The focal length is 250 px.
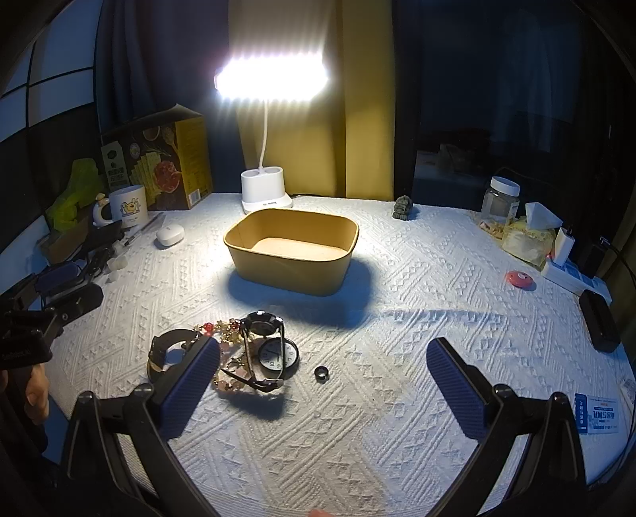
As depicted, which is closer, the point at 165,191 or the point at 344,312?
the point at 344,312

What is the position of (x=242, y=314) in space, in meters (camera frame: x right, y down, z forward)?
(-0.092, 0.056, 0.266)

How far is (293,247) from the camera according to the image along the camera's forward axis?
1.191ft

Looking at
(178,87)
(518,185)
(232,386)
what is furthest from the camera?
(178,87)

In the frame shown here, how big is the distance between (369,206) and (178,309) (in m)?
0.413

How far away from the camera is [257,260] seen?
0.274m

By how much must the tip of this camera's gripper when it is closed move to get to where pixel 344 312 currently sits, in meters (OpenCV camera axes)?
(0.025, 0.015, 0.139)

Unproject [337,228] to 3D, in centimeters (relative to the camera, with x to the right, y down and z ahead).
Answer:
(2.3, -5.5, 34.6)

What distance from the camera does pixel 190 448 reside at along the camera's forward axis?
5.47 inches

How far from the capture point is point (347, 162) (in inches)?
19.53

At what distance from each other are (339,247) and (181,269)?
24.6 centimetres

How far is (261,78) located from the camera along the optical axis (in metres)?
0.259

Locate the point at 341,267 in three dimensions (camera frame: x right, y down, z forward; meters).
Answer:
(0.022, 0.001, 0.272)

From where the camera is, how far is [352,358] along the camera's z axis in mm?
221

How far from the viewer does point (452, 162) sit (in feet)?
1.566

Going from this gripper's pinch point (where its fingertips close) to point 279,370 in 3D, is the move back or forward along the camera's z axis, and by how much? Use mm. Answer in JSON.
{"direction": "forward", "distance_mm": 78}

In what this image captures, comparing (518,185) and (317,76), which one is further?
(518,185)

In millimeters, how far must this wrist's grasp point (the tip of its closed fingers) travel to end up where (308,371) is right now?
102

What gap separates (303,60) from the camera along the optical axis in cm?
24.8

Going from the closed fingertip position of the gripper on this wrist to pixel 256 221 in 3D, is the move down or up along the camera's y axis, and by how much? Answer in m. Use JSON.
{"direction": "up", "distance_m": 0.106}

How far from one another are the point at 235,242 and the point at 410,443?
314 millimetres

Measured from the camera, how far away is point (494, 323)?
0.236 metres

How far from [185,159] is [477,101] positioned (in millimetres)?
683

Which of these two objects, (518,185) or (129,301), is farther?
(518,185)

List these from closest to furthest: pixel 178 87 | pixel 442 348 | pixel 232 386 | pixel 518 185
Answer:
1. pixel 442 348
2. pixel 232 386
3. pixel 518 185
4. pixel 178 87

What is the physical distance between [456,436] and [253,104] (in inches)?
24.91

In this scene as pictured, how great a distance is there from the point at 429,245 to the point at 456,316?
16.1 centimetres
